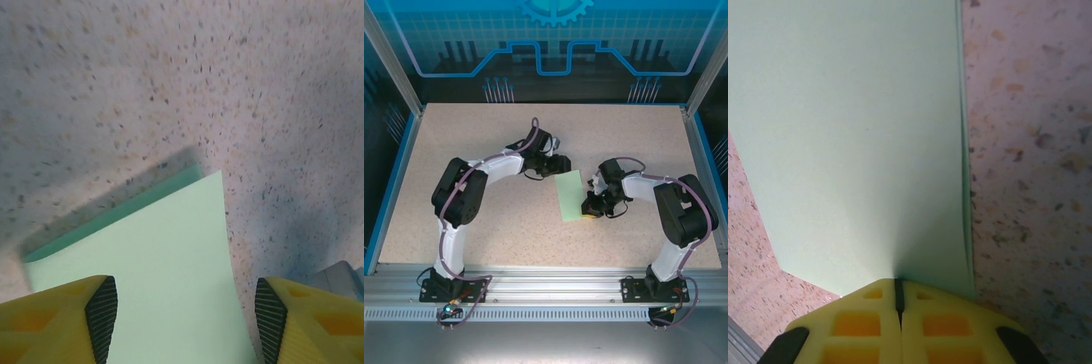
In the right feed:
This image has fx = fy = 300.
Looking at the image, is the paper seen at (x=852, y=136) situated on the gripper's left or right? left
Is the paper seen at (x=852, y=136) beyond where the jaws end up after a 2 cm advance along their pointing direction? no
